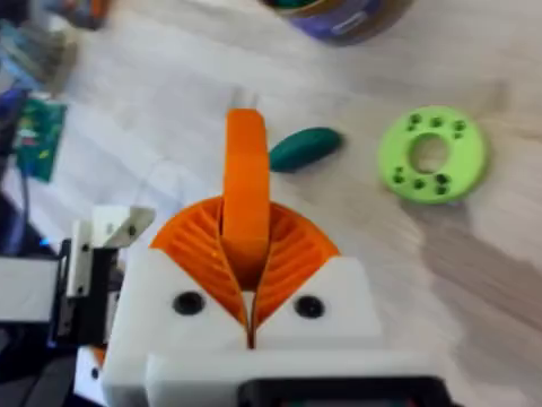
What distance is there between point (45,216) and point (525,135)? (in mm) 770
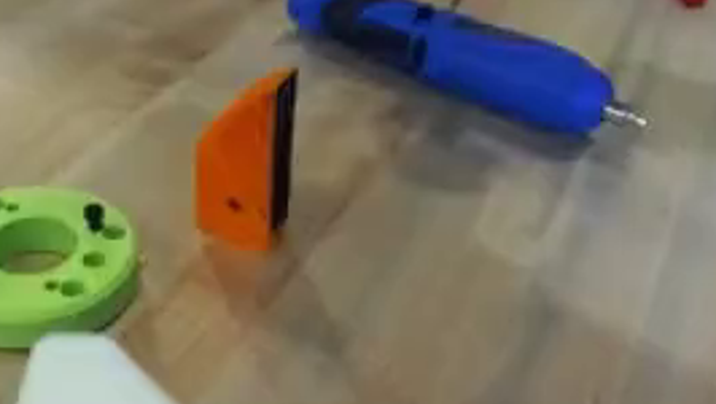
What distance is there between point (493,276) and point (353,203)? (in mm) 80
